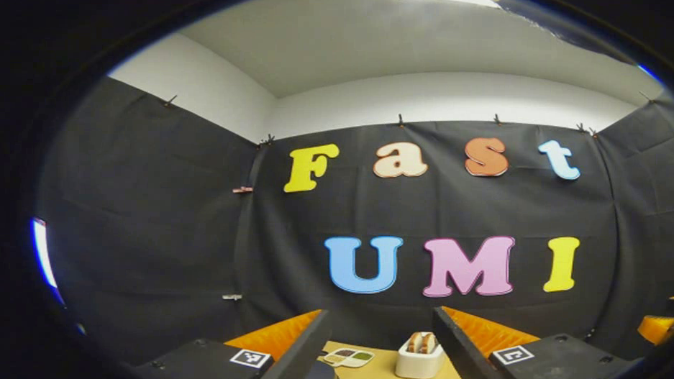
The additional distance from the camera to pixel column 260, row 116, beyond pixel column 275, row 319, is 64 centimetres.
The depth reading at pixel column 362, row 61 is 124 centimetres.
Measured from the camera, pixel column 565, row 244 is 57 centimetres away.
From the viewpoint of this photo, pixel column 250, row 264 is 126 centimetres away.
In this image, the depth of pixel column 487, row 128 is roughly 88 centimetres.
